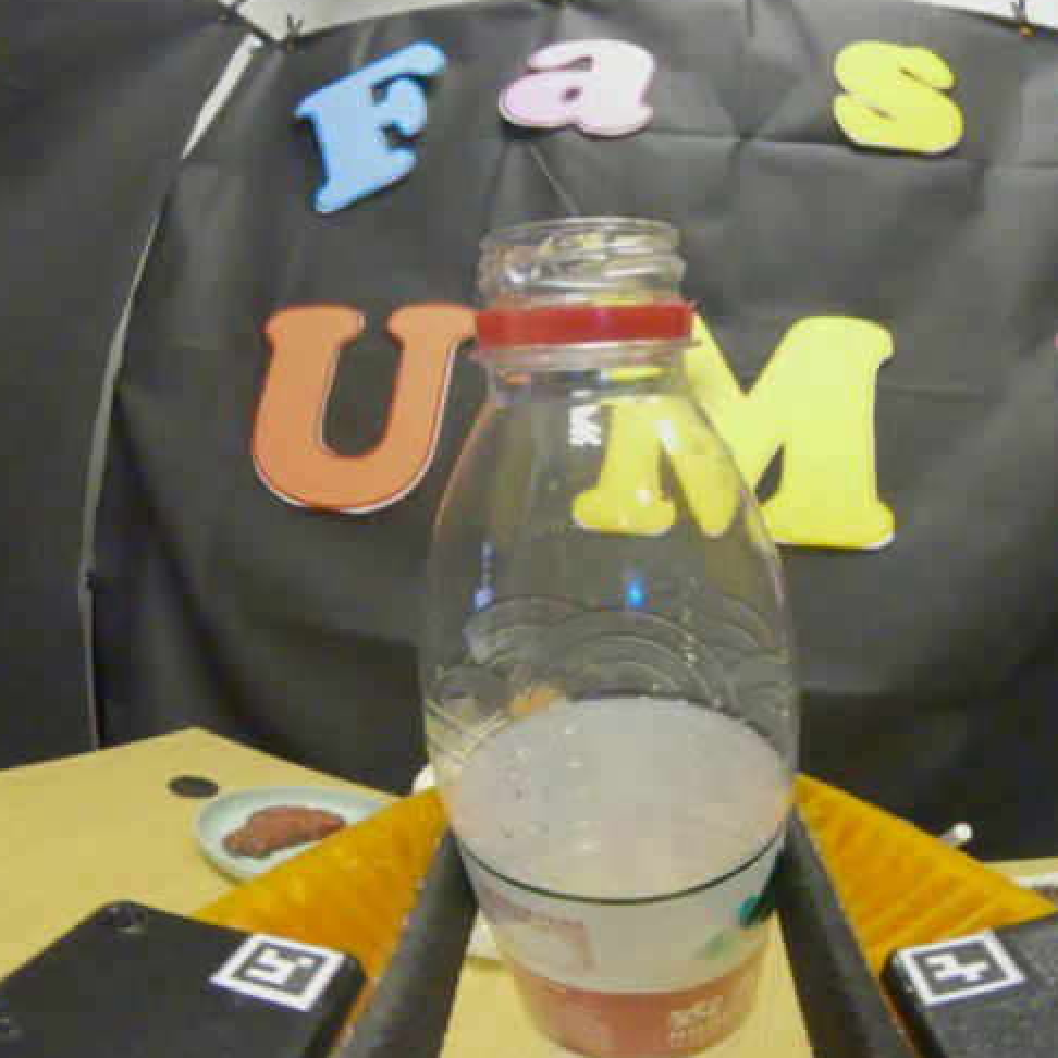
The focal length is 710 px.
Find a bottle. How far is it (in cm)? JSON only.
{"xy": [606, 643], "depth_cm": 9.6}
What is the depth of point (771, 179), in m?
0.829
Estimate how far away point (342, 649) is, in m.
0.811
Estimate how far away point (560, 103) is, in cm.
92.3
